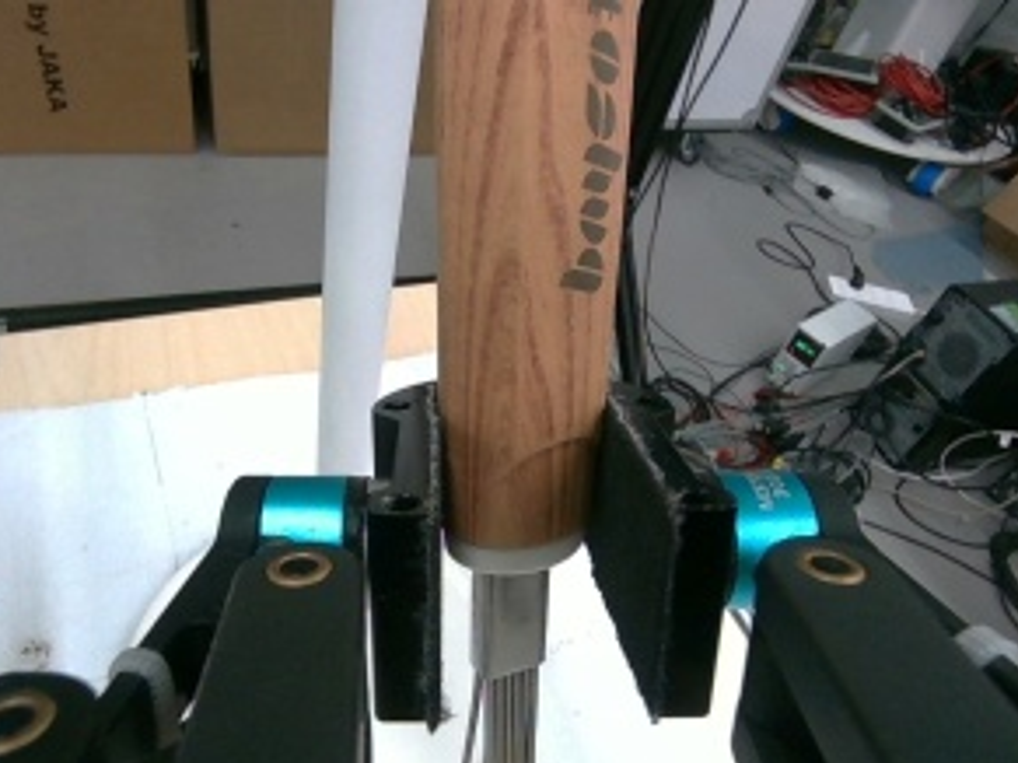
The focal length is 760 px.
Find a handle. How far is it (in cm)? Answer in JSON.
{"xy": [533, 54], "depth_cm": 8.1}
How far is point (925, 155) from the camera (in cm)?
243.7
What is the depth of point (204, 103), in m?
1.929
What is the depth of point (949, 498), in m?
1.564
